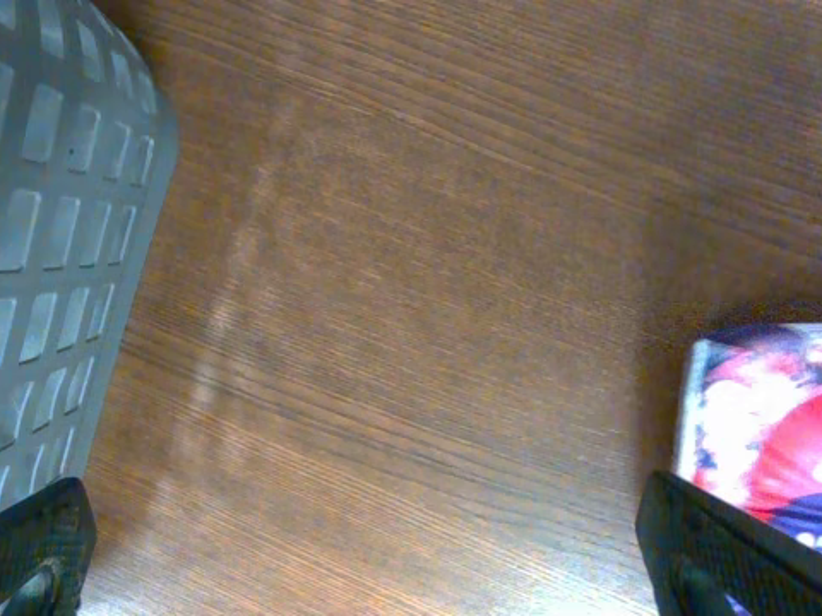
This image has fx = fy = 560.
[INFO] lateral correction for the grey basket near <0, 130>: Left
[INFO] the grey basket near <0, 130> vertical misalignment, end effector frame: 0.049 metres up
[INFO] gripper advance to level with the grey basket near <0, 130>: 0.094 metres
